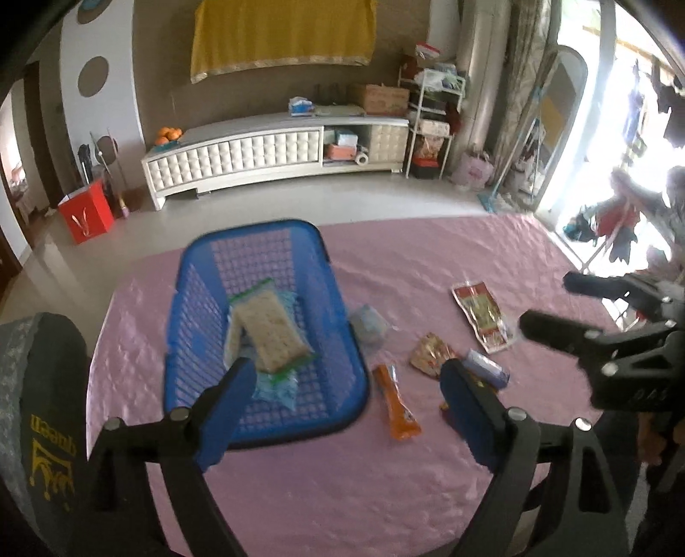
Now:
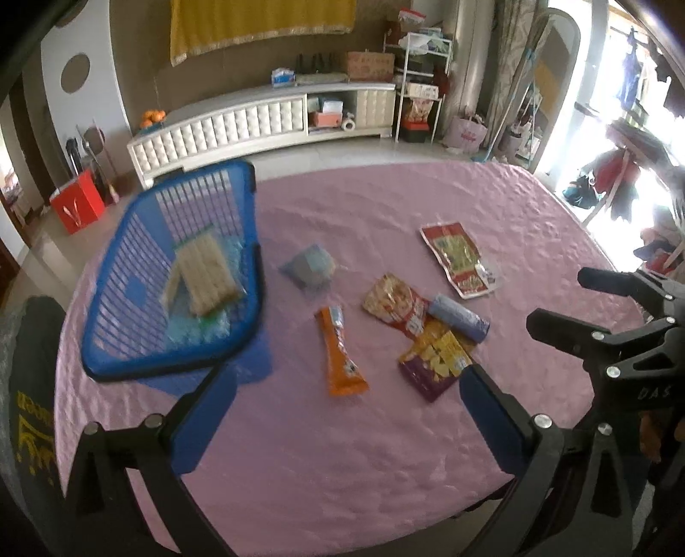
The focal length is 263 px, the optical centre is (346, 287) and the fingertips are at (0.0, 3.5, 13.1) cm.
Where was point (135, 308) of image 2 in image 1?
[200, 361]
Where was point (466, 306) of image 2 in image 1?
[491, 359]
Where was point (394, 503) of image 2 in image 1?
[439, 518]
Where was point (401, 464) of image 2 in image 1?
[444, 488]
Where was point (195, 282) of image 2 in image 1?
[262, 340]
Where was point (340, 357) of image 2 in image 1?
[400, 407]
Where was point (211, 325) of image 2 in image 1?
[282, 382]
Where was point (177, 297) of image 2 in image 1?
[240, 351]
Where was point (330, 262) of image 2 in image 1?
[382, 323]
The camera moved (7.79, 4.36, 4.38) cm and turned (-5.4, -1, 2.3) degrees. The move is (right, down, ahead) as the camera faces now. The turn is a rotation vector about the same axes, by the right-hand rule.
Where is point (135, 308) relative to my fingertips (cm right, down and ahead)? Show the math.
Match in image 1: (200, 361)
Lens distortion: too large to triangulate
Depth ≈ 23.1 cm
Right of the camera ≈ -24.5 cm
Down from the camera ≈ 2.4 cm
Offset = (right, down, depth) - fingertips = (-24.5, 2.4, 23.1) - (0.0, 3.5, 13.1) = (-24.5, -1.1, 10.0) cm
If I closed now, would that point be between the fingertips? no
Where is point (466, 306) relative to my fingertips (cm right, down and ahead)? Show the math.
Match in image 1: (491, 359)
Lens distortion: too large to triangulate
Depth ≈ 30.9 cm
Right of the camera ≈ 15.2 cm
Down from the camera ≈ 2.4 cm
Offset = (right, down, depth) - fingertips = (15.2, 2.4, 30.9) - (0.0, 3.5, 13.1) = (15.2, -1.1, 17.8) cm
If I closed now, would that point be between the fingertips? no
